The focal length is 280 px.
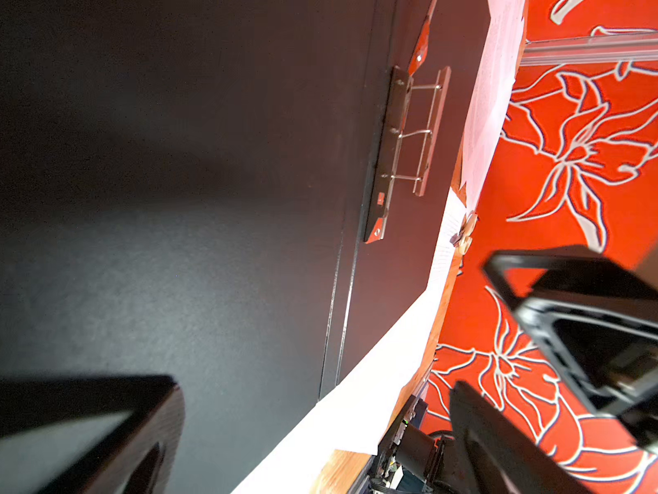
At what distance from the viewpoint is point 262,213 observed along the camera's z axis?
0.10 metres

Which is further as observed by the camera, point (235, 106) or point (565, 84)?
point (565, 84)

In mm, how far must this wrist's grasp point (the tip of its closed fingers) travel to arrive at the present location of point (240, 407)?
49

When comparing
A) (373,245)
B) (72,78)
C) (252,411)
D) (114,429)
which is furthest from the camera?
(373,245)

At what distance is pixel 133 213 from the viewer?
0.220 ft

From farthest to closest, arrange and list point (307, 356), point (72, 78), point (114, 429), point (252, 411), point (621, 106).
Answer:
point (621, 106) > point (307, 356) > point (252, 411) > point (114, 429) > point (72, 78)

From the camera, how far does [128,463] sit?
0.06m

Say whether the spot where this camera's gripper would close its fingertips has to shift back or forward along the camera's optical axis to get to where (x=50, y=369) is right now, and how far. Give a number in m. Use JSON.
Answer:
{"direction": "back", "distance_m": 0.034}

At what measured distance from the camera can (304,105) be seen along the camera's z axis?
4.06 inches

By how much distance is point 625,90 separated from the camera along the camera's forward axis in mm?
599

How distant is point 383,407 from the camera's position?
382 millimetres

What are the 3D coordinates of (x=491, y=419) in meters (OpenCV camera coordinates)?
(0.045, 0.045, 0.082)

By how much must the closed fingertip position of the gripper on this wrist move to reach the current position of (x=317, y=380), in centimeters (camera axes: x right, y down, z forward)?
(-0.2, 3.4, 9.0)

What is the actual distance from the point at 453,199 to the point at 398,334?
0.19 m

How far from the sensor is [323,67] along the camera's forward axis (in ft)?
0.35

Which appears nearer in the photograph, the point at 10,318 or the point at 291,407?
the point at 10,318

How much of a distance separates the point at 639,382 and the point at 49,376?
0.27 metres

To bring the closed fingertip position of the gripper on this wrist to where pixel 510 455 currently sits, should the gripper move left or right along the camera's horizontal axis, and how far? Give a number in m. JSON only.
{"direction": "right", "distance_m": 0.052}

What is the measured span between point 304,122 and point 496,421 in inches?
4.28

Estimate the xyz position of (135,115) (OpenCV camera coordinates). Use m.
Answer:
(-0.045, -0.029, 0.061)

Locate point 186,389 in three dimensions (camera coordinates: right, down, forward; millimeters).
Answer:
(-51, 47, 96)

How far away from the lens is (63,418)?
6.6 cm

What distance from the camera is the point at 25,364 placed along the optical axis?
0.187 ft

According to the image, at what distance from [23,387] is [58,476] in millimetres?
28

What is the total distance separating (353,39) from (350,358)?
0.649ft

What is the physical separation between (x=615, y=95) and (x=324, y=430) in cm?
83.6

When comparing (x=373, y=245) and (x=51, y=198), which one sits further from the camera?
(x=373, y=245)
